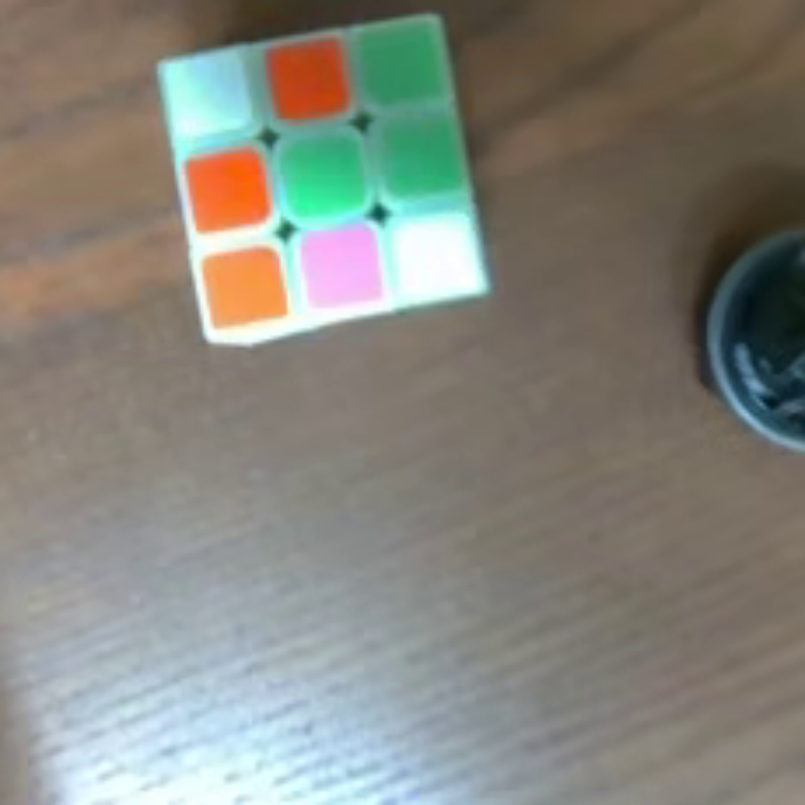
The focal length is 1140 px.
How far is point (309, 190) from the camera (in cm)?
22.0
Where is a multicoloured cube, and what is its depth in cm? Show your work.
Pixel: (316, 113)
Endpoints: (298, 36), (347, 315)
Apparent size = sqrt((347 - 298)**2 + (315 - 36)**2) = 283 px
Actual size ~ 5.5 cm
Distance = focal length * actual size / apparent size = 1140 * 5.5 / 283 = 22.2 cm
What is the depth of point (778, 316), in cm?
26.1
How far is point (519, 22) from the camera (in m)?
0.282
